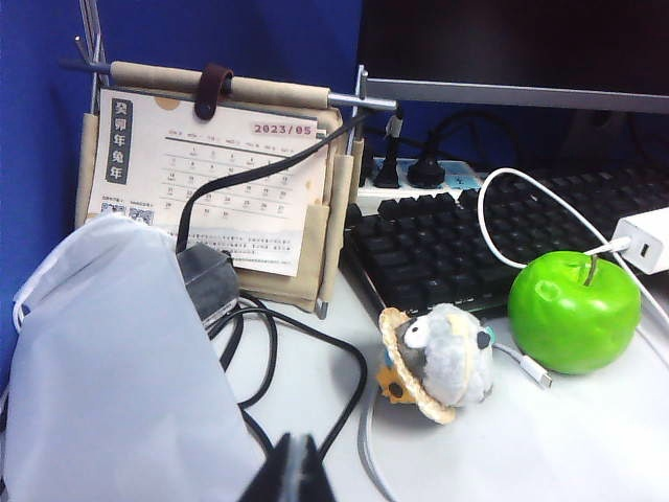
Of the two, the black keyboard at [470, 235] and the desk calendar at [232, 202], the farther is the black keyboard.
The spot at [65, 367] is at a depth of 0.24 meters.
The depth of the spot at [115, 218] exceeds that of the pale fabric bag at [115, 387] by 0.08 meters.
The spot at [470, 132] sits 0.58 meters from the camera.
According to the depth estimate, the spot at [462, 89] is 0.40 meters from the camera.
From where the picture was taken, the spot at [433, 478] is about 0.26 meters away.
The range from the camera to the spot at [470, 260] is 0.38 meters.
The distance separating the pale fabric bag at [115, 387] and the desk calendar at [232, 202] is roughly 0.15 meters.
